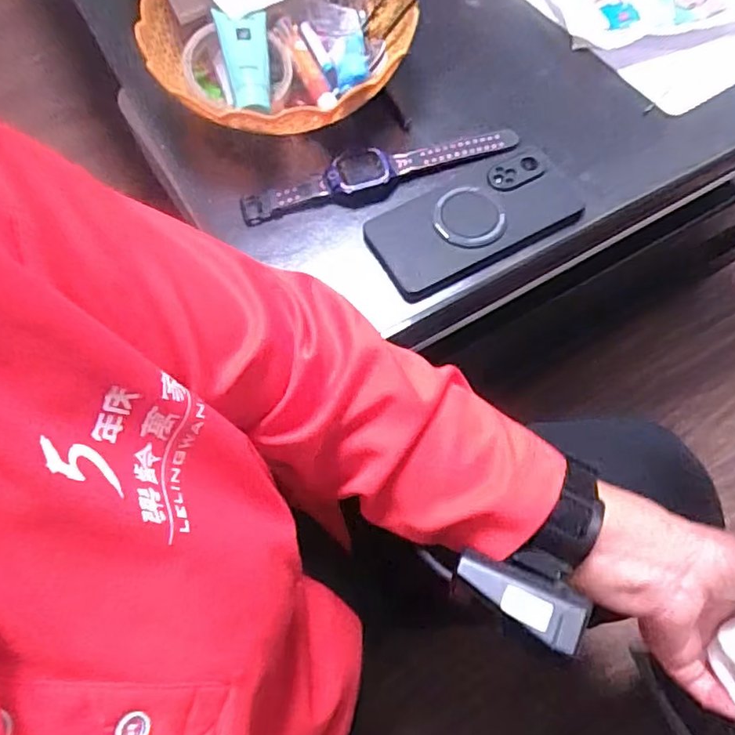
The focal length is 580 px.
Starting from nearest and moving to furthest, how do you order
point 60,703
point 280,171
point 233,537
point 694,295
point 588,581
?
point 60,703
point 233,537
point 588,581
point 280,171
point 694,295

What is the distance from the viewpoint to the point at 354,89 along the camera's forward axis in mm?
442

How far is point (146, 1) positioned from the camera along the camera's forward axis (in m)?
0.496

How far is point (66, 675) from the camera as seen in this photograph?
0.196 meters

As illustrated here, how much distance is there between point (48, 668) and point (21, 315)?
11.5 centimetres

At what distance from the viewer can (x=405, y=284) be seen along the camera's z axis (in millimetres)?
425

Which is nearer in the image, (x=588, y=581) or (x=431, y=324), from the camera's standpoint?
(x=588, y=581)

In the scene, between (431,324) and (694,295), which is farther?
(694,295)

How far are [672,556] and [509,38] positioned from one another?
49.4cm

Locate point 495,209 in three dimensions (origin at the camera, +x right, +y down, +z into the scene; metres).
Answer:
(0.100, -0.123, 0.453)

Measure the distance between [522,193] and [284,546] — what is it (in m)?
0.332

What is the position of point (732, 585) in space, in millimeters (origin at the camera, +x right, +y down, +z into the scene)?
(201, 120, 320)

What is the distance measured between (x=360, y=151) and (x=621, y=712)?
0.704 m

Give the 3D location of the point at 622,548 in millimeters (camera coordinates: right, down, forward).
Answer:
(136, 96, 309)

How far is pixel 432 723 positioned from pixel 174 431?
0.652 meters

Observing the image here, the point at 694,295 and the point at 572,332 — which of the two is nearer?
the point at 572,332

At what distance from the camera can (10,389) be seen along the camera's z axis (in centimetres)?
18.4

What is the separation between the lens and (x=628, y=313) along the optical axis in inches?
34.16

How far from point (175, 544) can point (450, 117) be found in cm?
44.5

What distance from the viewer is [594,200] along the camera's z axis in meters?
0.464

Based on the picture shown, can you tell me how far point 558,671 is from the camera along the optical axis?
70.6cm

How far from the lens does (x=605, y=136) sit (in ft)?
1.658

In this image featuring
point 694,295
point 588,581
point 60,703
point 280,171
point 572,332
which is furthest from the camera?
point 694,295
